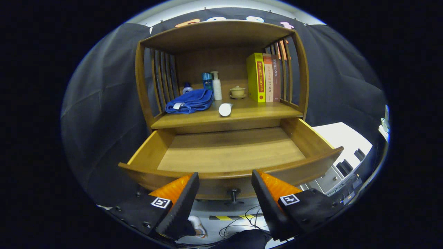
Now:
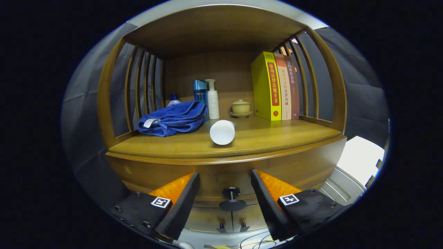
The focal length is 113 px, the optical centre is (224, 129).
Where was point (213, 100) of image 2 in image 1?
[217, 87]
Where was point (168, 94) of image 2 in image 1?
[181, 82]
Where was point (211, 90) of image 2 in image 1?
[216, 79]
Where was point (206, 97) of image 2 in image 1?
[212, 84]
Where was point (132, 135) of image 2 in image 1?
[163, 115]
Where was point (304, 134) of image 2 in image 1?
[273, 111]
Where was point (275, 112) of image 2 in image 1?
[261, 96]
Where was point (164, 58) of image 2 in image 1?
[175, 54]
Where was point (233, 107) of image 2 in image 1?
[231, 91]
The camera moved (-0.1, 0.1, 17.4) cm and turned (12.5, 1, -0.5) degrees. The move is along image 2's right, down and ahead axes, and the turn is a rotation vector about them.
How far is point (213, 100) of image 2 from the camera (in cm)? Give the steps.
Same point in image 1: (217, 87)
Lens distortion: too large to triangulate
Estimated depth ~ 42.6 cm
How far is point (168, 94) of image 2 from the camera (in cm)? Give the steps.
Same point in image 1: (181, 82)
Lens distortion: too large to triangulate
Estimated depth ~ 45.3 cm
